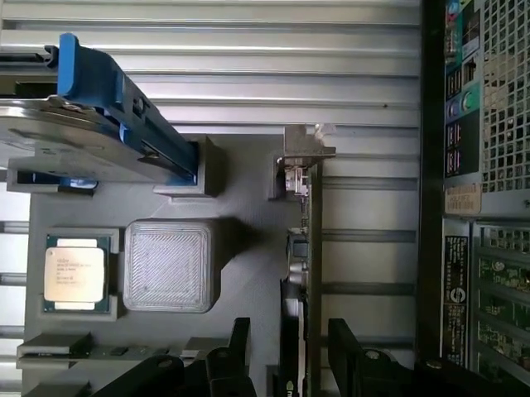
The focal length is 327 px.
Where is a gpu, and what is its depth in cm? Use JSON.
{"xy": [303, 247], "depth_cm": 16.7}
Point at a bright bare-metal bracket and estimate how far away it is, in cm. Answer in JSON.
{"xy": [303, 151], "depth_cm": 11.9}
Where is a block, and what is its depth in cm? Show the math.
Pixel: (169, 264)
Endpoints: (174, 219), (174, 312)
Size in the image = 312 - 219 = 93 px
True size: about 2.8 cm
Depth = focal length * true size / size in the image = 327 * 2.8 / 93 = 9.8 cm
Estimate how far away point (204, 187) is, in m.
0.202
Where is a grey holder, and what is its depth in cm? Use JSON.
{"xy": [248, 247], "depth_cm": 24.0}
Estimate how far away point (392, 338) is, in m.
0.240
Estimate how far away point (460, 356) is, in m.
0.219
